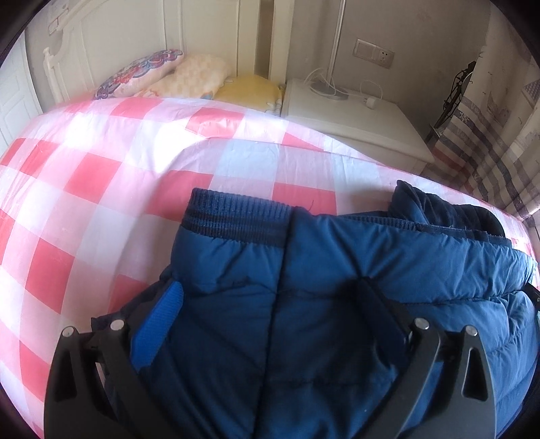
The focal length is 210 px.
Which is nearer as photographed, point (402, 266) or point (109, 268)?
point (402, 266)

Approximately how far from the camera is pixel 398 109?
66.3 cm

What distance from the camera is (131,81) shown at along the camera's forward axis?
1.294 feet

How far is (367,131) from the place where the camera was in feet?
1.702

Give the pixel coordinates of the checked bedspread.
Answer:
[84,203]

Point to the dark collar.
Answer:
(456,209)

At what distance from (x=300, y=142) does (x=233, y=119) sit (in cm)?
8.8

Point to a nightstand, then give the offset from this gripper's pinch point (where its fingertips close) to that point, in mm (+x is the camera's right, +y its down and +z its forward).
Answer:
(354, 118), offset (265, -356, 417)

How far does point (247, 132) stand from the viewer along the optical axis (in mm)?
225

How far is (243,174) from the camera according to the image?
0.185 m

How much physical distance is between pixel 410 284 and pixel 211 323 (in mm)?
111

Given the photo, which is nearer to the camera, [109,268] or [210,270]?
[210,270]

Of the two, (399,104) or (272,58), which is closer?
(272,58)

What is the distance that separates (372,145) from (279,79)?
454 mm

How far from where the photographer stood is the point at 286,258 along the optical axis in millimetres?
106

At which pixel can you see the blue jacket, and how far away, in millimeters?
(338, 287), 102 millimeters

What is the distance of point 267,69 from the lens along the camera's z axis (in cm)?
66.0

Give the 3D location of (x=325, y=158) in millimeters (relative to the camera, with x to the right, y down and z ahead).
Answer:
(59, -67, 206)

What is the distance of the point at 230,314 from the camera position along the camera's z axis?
0.096m

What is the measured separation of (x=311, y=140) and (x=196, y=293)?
231 millimetres

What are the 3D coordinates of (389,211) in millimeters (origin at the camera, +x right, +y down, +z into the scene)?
(99, -9, 151)
